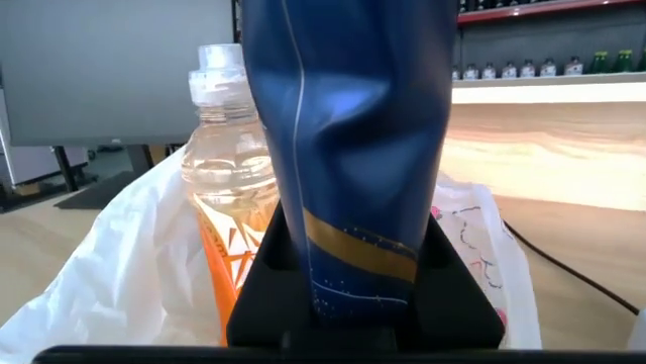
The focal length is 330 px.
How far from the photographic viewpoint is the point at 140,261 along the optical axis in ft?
0.57

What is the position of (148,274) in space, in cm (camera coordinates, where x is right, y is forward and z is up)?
(-9.4, 17.8, -5.0)

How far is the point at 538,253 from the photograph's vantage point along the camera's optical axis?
0.36 meters

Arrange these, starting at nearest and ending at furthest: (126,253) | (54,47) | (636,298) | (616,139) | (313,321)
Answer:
1. (313,321)
2. (126,253)
3. (636,298)
4. (616,139)
5. (54,47)

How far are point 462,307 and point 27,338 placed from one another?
0.17 m

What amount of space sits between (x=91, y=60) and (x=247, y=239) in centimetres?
58.9

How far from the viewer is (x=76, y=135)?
638 millimetres

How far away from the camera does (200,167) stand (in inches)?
7.36

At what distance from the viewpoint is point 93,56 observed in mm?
574

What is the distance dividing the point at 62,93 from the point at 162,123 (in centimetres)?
19.5

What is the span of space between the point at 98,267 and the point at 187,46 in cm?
48.0

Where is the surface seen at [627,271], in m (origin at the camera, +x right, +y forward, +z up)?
(0.307, 0.325, -0.089)

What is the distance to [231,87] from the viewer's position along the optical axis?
0.18 m

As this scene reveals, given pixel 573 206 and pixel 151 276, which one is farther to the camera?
pixel 573 206

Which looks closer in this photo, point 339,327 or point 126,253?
point 339,327

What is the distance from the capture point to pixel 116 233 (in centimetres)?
17.1

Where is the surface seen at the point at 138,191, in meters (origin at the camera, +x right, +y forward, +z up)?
(-0.108, 0.193, -0.005)

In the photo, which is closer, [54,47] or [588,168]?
[588,168]

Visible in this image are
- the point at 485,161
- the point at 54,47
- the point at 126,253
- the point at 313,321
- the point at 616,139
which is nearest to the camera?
the point at 313,321

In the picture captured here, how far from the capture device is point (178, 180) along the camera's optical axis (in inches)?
8.00

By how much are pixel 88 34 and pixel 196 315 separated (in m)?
0.58

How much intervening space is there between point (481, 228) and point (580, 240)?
237 mm

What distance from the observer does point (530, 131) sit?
0.44 m
